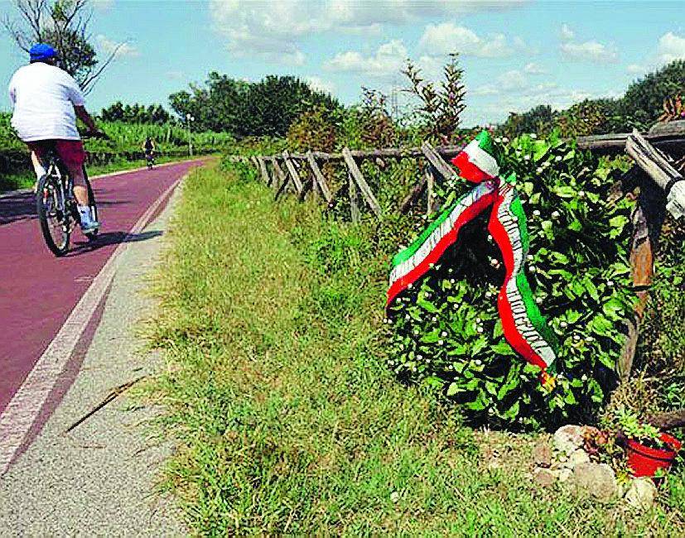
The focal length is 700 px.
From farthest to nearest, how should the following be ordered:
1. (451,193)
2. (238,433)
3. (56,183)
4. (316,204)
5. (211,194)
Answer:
(211,194)
(316,204)
(56,183)
(451,193)
(238,433)

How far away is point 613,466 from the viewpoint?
3.18 meters

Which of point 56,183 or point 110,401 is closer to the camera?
point 110,401

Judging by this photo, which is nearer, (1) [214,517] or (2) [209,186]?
(1) [214,517]

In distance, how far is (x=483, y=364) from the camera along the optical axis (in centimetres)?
359

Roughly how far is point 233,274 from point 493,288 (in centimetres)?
301

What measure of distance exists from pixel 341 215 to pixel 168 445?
19.6 feet

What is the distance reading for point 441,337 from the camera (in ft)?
12.3

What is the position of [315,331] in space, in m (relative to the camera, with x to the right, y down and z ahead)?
(-0.19, 0.42, 4.73)

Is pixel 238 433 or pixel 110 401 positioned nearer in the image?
pixel 238 433

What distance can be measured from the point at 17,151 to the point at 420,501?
2931cm

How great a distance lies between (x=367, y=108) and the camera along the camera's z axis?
980cm

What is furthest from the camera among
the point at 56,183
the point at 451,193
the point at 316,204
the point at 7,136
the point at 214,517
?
the point at 7,136

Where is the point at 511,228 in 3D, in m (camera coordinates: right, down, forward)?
(0.83, -0.20, 3.41)

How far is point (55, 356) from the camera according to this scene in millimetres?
4738

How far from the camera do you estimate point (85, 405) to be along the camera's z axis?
12.8ft

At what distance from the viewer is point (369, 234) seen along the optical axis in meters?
6.59

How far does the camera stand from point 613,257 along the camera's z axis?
3658mm

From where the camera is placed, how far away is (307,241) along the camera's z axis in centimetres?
741

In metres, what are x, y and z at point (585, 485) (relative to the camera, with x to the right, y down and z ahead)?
(1.08, 0.96, 3.10)

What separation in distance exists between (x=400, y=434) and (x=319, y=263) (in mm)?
3017

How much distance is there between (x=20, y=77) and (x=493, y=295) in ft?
19.9

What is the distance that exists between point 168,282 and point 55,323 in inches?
44.4
